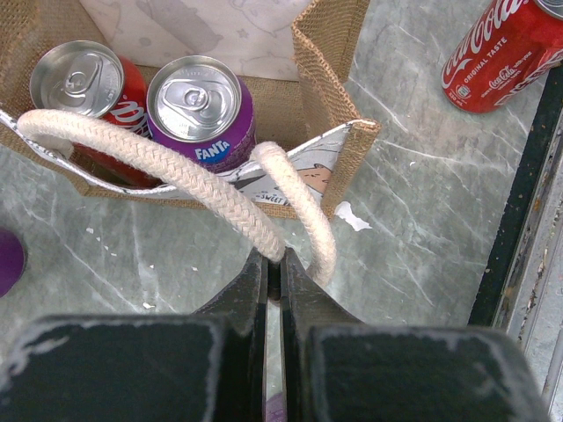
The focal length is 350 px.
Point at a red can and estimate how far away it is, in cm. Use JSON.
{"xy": [513, 44], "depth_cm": 23.2}
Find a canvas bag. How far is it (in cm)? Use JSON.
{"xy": [296, 112], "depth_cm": 31.4}
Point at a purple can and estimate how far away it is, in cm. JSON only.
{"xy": [200, 109], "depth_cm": 19.3}
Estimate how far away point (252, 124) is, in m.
0.209
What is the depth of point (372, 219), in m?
0.298
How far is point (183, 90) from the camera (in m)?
0.195
